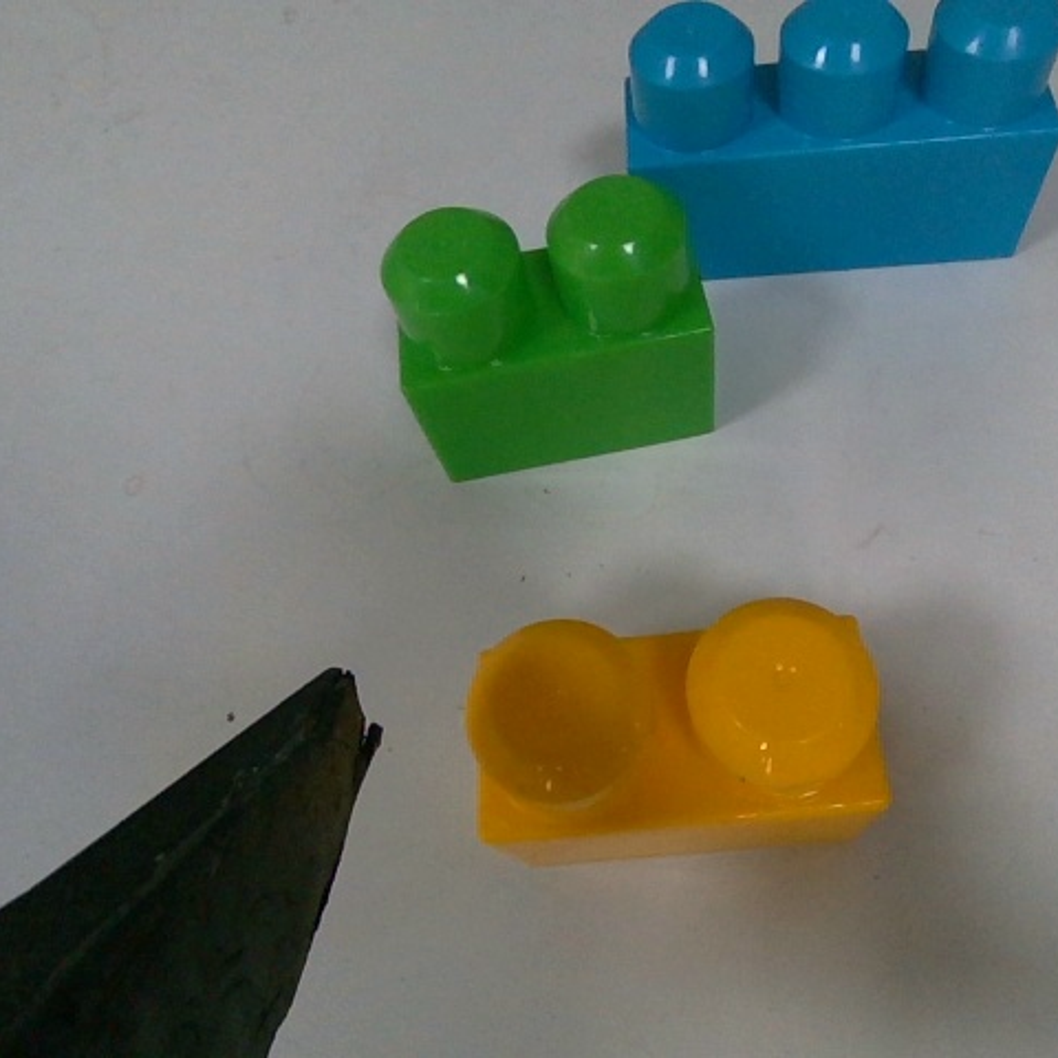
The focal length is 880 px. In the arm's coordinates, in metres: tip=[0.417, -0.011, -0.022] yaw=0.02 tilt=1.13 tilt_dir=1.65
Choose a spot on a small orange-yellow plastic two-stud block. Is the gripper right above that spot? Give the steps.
Small orange-yellow plastic two-stud block: at (730, 737)
Where the gripper would land: (720, 788)
Offset right in the image ~ 0.001 m
Offset up in the image ~ 0.003 m
Image right, in the arm's axes = (cos(yaw), sin(yaw)) = (cos(0.02), sin(0.02)) = (1.000, 0.020)
Image up, in the arm's axes = (-sin(yaw), cos(yaw)) = (-0.020, 1.000)
Move = offset right * image right + offset up * image up = 0.001 * (1.000, 0.020) + 0.003 * (-0.020, 1.000) = (0.001, 0.003) m
Goal = tip + move = (0.417, -0.011) + (0.001, 0.003) = (0.418, -0.008) m
Distance to move = sqrt(0.001**2 + 0.003**2) = 0.003 m
Lined up (within 0.02 m)? 0.003 < 0.02, so yes
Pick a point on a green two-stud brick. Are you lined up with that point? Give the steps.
Green two-stud brick: at (569, 351)
Where the gripper would land: (720, 788)
Offset right in the image ~ -0.025 m
Offset up in the image ~ 0.085 m
Image right, in the arm's axes = (cos(yaw), sin(yaw)) = (cos(0.02), sin(0.02)) = (1.000, 0.020)
Image up, in the arm's axes = (-sin(yaw), cos(yaw)) = (-0.020, 1.000)
Move = offset right * image right + offset up * image up = -0.025 * (1.000, 0.020) + 0.085 * (-0.020, 1.000) = (-0.027, 0.085) m
Goal = tip + move = (0.417, -0.011) + (-0.027, 0.085) = (0.390, 0.074) m
Distance to move = sqrt((-0.027)**2 + 0.085**2) = 0.089 m
Lined up (within 0.02 m)? 0.089 >= 0.02, so no
